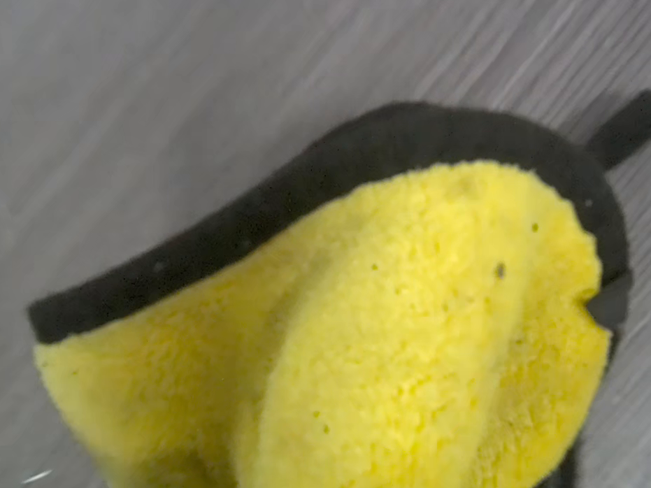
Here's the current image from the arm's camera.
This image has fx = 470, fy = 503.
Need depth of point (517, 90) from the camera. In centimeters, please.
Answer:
13.2 centimeters
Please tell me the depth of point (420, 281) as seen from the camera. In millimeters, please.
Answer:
65 millimeters
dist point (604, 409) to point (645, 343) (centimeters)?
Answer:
1.9 centimeters
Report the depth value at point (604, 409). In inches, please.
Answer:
4.4 inches
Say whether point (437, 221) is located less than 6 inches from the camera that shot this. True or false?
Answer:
True
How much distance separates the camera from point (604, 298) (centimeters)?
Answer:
8.4 centimeters
